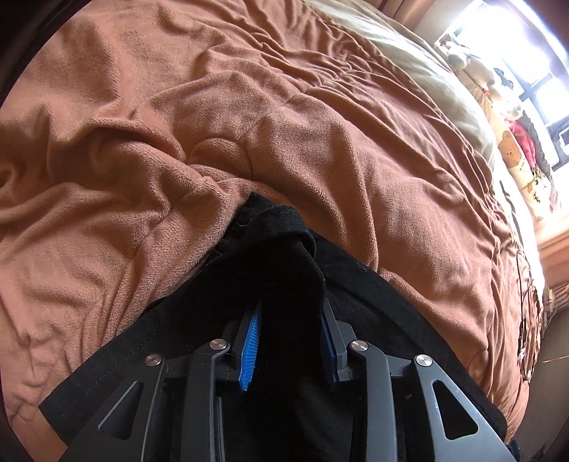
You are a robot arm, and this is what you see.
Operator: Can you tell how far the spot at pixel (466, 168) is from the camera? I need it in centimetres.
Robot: 29.1 cm
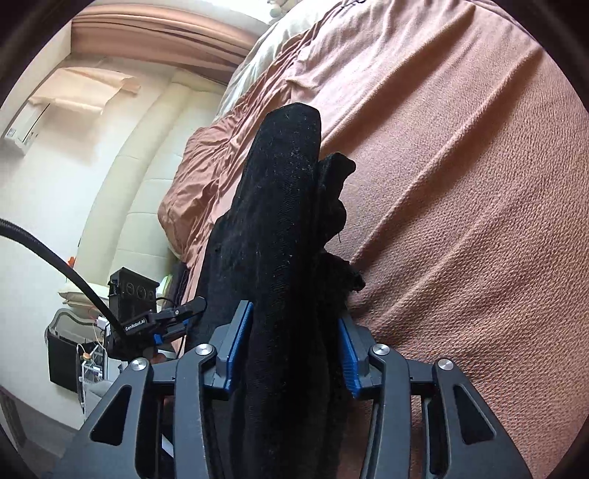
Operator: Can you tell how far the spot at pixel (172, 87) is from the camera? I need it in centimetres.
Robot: 123.4 cm
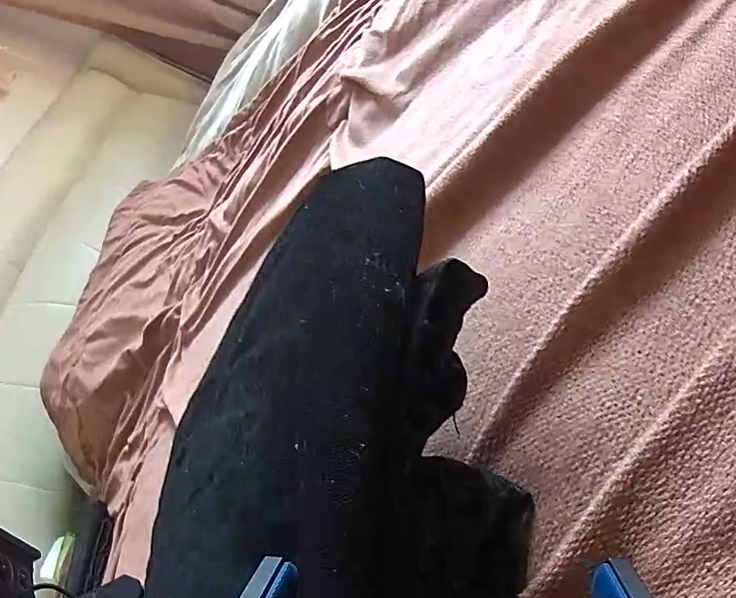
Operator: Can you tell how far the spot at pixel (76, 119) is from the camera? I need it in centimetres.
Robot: 146.7 cm
